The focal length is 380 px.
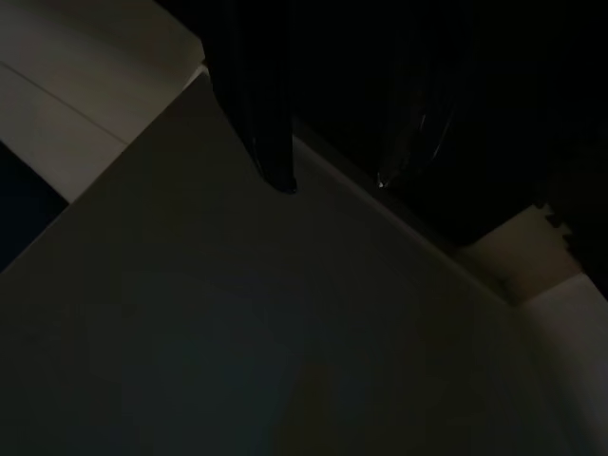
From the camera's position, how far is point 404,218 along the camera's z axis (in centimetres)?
87.4

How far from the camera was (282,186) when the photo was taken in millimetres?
105

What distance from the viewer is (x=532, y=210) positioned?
906mm

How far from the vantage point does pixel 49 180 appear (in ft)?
2.958

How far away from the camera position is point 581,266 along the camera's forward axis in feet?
2.778

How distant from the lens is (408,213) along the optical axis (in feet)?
2.963
